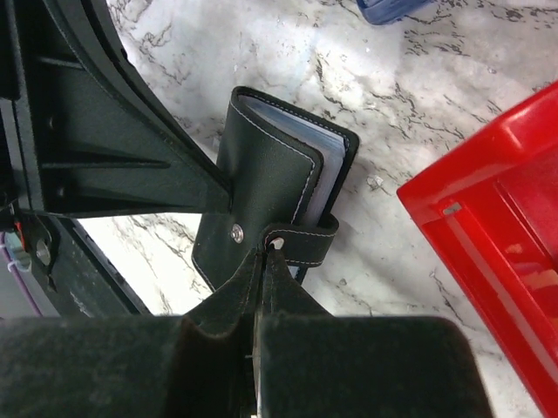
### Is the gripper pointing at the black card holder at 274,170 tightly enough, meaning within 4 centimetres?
yes

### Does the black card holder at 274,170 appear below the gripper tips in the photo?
no

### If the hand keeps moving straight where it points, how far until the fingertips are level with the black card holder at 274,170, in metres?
0.029 metres

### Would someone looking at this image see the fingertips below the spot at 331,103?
yes

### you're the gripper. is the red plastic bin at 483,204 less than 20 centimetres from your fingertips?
yes

